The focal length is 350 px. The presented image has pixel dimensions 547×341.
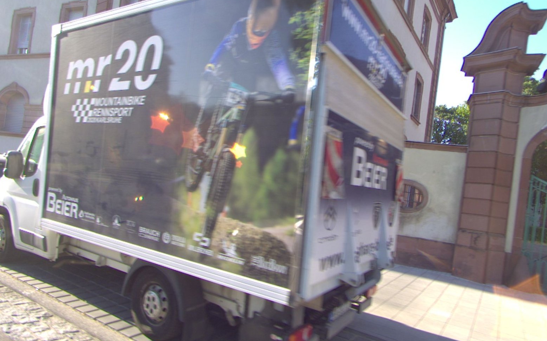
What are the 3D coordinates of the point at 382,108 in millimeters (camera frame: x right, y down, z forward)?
(1069, -582, 3405)

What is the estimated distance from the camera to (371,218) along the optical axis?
3.24m

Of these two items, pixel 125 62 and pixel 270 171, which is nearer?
pixel 270 171

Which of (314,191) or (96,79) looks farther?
(96,79)

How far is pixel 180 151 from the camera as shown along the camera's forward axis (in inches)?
116

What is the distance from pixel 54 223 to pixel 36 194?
2.74ft

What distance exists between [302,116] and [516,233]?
25.0 ft

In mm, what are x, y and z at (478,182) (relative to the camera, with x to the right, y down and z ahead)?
(4716, 268, 7784)

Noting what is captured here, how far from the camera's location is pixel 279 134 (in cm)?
240

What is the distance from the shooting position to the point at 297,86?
7.83ft

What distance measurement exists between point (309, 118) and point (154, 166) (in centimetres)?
155

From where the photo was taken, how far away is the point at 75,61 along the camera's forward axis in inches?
155

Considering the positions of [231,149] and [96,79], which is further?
[96,79]

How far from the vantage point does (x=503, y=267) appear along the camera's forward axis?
7.44 metres

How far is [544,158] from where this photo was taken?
39.3 metres

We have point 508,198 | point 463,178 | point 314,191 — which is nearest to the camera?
point 314,191

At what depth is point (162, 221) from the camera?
296cm

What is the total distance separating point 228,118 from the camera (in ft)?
8.88

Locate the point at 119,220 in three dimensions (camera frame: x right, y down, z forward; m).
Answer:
(-1.46, 0.46, 3.34)

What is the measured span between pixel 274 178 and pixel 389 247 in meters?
1.75

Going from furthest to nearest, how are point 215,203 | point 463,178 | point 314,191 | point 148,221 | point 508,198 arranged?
1. point 463,178
2. point 508,198
3. point 148,221
4. point 215,203
5. point 314,191

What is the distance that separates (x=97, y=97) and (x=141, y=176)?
43.4 inches

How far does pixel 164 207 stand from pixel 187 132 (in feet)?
2.11
